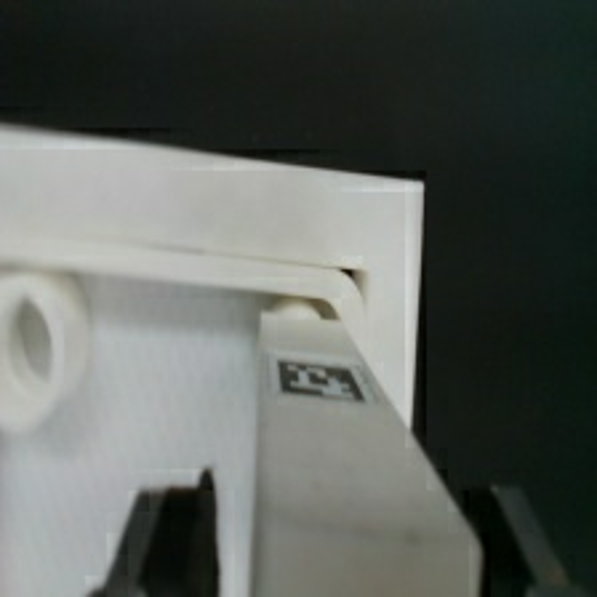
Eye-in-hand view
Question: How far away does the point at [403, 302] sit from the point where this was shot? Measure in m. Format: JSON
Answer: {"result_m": 0.164}

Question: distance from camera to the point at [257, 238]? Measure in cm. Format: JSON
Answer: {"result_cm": 16.0}

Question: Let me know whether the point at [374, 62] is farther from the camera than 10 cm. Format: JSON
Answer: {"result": true}

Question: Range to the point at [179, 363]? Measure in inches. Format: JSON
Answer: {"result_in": 7.3}

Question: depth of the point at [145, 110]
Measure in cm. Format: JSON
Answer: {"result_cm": 17.8}

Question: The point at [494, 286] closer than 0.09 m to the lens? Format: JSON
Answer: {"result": false}

